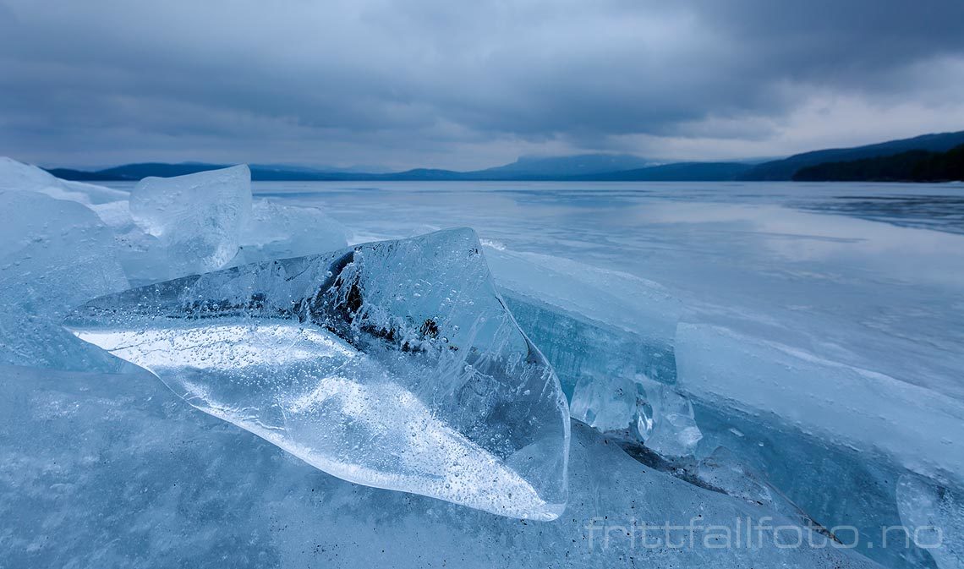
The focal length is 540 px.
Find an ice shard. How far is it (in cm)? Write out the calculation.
Pixel: (363, 368)
Endpoints: (77, 309), (566, 425)
Span in the image = sqrt((566 - 77)^2 + (425 - 309)^2) = 503 px
True span: about 60.0 cm
Depth = focal length * true span / span in the image = 540 * 60.0 / 503 = 64.4 cm
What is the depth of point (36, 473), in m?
0.57
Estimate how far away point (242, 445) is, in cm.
62.0
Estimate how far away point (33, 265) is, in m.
0.75
